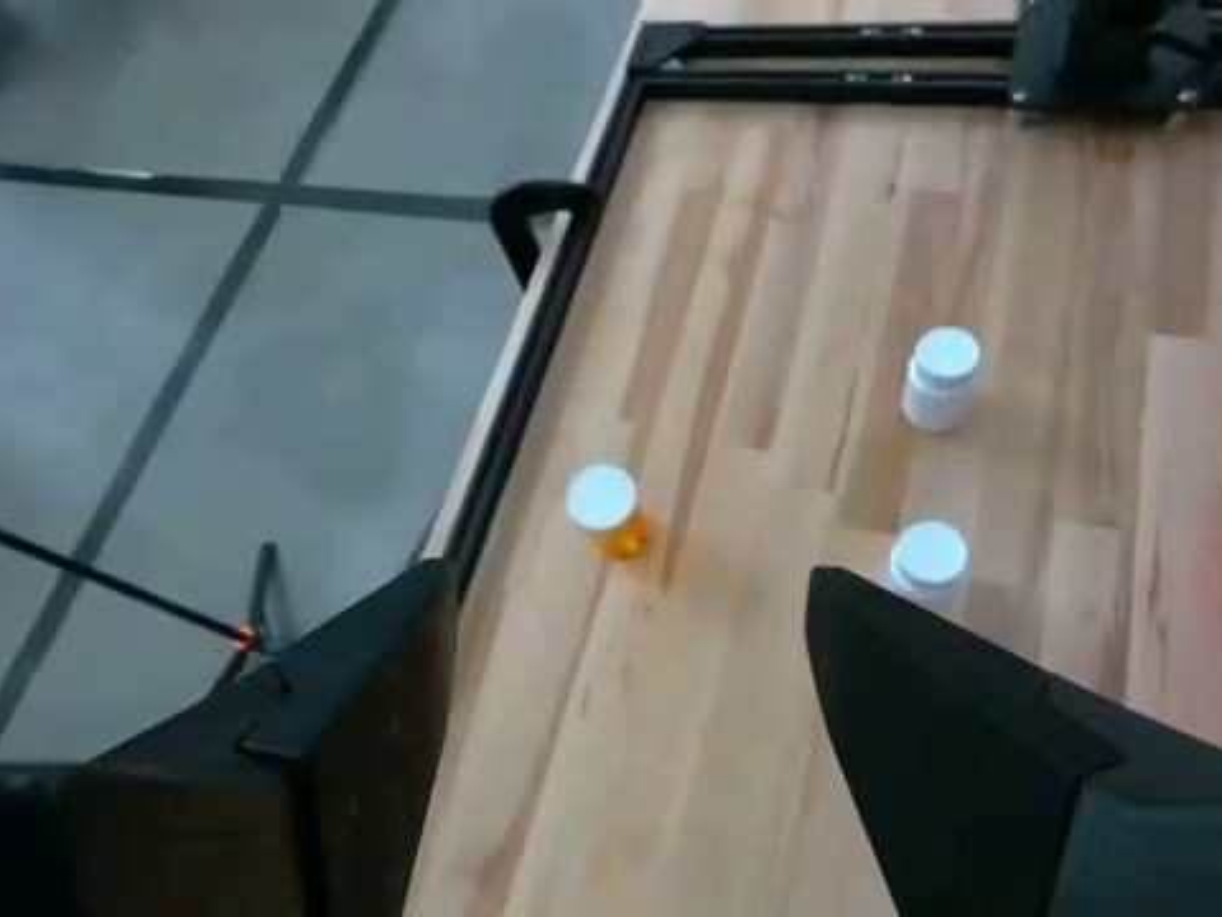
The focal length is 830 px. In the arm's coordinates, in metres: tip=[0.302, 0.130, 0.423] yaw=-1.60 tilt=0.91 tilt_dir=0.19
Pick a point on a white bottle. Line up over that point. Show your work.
White bottle: pixel (940, 373)
Going straight down, the gripper lands at: (802, 869)
Gap right in the picture ≈ 0.121 m
Gap up in the picture ≈ 0.262 m
Picture right, in the arm's axes = (cos(yaw), sin(yaw)) = (cos(-1.60), sin(-1.60)) = (-0.029, -1.000)
Picture up, in the arm's axes = (-sin(yaw), cos(yaw)) = (1.000, -0.029)
Move = gap right * picture right + gap up * picture up = 0.121 * (-0.029, -1.000) + 0.262 * (1.000, -0.029) = (0.258, -0.129) m
New position = tip + move = (0.302, 0.130) + (0.258, -0.129) = (0.560, 0.001) m
Length of the move = sqrt(0.258^2 + (-0.129)^2) = 0.288 m
Lined up before moving (within 0.02 m)? 0.288 >= 0.02, so no
